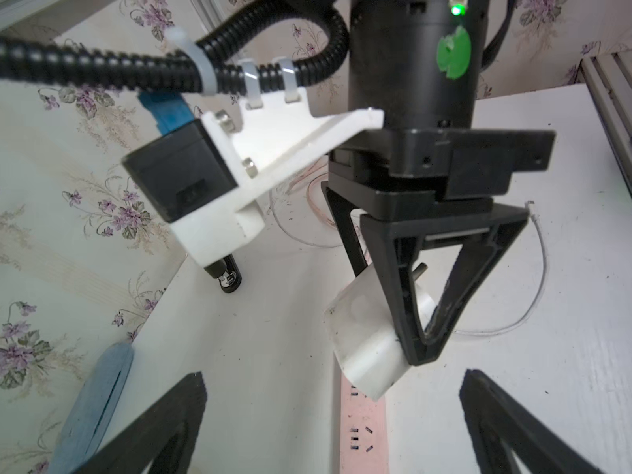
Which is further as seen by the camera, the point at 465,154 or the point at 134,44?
the point at 134,44

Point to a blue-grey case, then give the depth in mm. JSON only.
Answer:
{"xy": [95, 399], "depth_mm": 403}

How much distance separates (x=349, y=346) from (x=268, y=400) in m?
0.253

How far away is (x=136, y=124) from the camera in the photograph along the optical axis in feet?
1.734

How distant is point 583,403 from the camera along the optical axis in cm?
22.6

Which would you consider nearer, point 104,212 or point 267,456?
point 267,456

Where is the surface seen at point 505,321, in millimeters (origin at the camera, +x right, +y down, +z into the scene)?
(214, 89, 284)

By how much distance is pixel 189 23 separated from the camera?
0.607 m

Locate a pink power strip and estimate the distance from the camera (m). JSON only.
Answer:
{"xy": [364, 435], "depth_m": 0.257}

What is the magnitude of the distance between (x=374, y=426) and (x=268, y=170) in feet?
0.863

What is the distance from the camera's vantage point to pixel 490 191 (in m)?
0.091

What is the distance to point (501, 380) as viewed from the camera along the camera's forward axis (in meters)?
0.258

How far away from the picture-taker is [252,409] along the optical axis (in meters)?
0.340

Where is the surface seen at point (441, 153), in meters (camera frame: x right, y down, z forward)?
(0.039, -0.025, 0.080)

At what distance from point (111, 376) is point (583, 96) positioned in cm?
86.6

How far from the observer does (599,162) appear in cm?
34.3

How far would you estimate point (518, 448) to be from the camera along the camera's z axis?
64 mm

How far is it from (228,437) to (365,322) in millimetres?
295

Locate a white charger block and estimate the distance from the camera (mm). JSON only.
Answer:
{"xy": [366, 348], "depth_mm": 135}

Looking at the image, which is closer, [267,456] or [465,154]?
[465,154]
